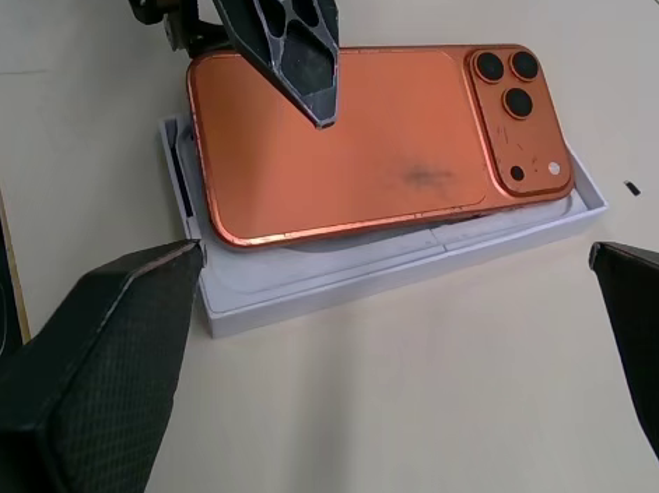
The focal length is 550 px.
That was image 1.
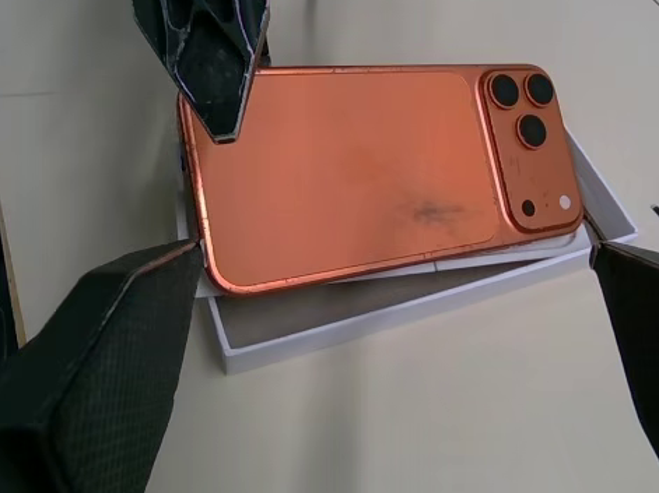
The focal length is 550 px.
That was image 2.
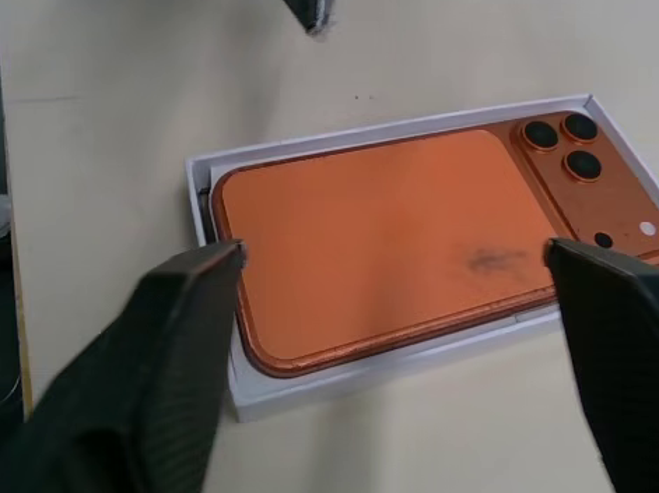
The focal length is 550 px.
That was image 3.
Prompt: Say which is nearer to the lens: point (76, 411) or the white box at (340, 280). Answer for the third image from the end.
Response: point (76, 411)

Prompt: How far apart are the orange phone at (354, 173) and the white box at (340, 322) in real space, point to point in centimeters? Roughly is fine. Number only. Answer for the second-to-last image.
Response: 6

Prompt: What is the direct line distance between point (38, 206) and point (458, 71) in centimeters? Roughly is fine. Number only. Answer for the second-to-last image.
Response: 18

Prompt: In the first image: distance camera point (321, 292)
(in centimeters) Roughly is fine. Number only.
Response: 22

